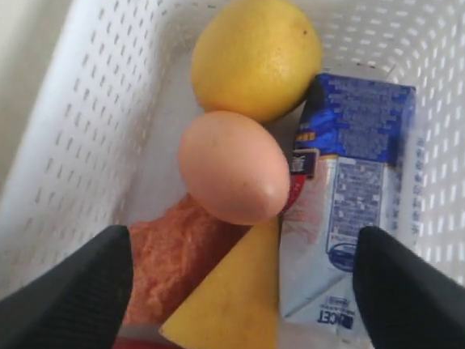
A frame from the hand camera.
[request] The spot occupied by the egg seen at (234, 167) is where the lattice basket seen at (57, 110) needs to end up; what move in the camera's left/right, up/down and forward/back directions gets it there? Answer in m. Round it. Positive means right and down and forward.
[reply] +0.06, +0.02, +0.02
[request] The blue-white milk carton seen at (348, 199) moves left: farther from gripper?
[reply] no
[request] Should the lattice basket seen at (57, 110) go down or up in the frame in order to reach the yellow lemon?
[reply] up
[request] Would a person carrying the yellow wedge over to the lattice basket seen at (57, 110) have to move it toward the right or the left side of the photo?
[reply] left
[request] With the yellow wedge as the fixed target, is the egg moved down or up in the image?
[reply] down
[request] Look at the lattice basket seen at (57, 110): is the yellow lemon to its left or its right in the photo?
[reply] right
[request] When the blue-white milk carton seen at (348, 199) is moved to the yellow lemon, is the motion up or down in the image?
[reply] up
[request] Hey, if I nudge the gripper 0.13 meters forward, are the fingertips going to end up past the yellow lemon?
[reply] yes
